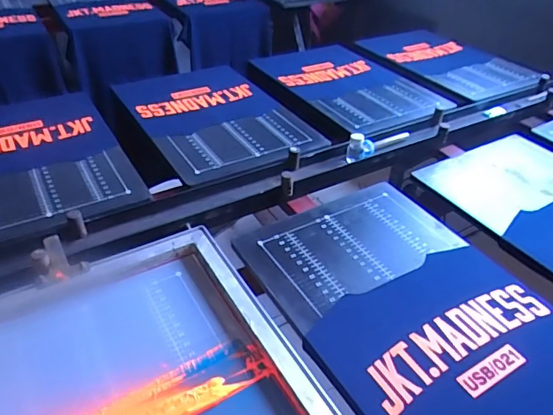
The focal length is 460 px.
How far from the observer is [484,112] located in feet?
4.166

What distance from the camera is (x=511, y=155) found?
3.686 feet

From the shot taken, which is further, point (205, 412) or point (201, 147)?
point (201, 147)

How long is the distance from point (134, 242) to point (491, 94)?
1.119 meters

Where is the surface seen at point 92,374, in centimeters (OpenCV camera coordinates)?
(-25.8, 23.5, 64.3)

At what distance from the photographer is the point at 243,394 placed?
0.627 metres

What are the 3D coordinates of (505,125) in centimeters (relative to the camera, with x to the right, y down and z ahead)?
(59.8, -21.4, 119.6)

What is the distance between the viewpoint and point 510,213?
94.1 centimetres

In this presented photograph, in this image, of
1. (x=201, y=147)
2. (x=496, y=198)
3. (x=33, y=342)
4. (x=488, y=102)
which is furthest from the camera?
(x=488, y=102)

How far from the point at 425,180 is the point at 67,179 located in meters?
0.805

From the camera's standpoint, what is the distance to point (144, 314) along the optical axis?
718mm

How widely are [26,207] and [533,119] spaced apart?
1.336 metres

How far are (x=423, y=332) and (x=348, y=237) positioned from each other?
23.2cm

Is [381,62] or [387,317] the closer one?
[387,317]

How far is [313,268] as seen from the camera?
815 mm

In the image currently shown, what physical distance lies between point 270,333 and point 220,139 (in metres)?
0.612

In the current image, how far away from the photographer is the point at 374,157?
1050mm

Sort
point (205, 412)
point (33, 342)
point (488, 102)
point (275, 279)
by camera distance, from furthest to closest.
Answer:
1. point (488, 102)
2. point (275, 279)
3. point (33, 342)
4. point (205, 412)

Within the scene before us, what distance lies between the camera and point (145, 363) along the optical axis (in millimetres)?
657

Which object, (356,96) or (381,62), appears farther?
(381,62)

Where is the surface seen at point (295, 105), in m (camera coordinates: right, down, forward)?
(0.055, -0.301, 1.348)

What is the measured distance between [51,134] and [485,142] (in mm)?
1097

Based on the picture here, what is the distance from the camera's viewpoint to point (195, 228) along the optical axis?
854 mm
